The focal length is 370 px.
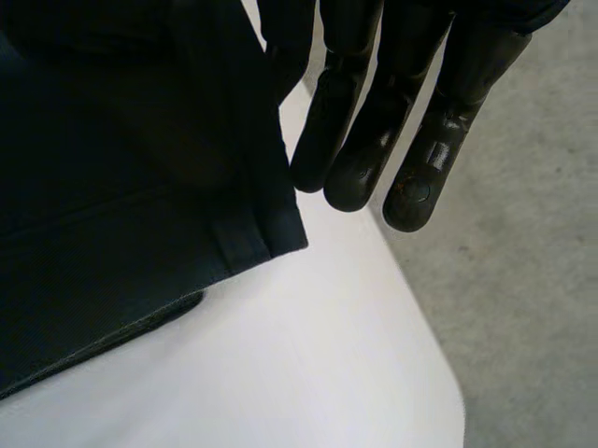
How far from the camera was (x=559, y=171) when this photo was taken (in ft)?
1.623

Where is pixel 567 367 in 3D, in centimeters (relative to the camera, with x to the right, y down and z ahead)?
(40.3, 21.7, 54.0)

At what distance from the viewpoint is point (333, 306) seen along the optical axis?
0.390 m

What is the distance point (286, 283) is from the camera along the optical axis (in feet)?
1.108

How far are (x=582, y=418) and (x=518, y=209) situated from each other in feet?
1.076

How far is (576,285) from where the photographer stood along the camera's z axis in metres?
0.514

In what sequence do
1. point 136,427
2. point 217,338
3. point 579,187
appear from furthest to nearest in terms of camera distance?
point 579,187 → point 217,338 → point 136,427

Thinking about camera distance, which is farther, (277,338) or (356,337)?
(356,337)

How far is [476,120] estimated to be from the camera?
0.526 meters

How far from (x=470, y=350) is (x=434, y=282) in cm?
12.6

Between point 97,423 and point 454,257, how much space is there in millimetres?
536

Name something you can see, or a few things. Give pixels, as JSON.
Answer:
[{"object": "shorts", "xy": [122, 168]}]

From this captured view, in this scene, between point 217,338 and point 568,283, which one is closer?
point 217,338

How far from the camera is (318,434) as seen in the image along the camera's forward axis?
0.941 ft

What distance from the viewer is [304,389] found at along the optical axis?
0.296 metres

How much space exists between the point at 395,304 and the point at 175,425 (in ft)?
1.309

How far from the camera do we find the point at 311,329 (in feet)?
1.113

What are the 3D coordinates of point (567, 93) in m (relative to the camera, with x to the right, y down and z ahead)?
(0.353, -0.165, 0.473)
